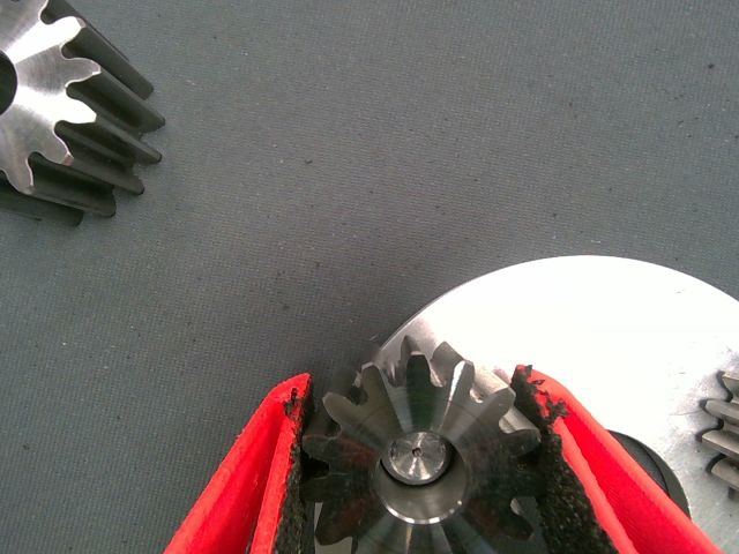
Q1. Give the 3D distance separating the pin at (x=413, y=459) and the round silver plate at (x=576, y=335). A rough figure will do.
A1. 0.06 metres

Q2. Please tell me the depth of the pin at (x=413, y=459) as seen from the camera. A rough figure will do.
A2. 0.08 metres

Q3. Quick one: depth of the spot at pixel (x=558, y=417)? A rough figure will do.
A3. 0.08 metres

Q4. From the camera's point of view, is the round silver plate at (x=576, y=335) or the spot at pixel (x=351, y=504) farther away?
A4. the round silver plate at (x=576, y=335)

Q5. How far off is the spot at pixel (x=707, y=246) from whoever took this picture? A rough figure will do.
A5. 0.12 metres

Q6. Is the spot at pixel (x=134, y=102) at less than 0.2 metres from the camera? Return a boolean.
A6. true

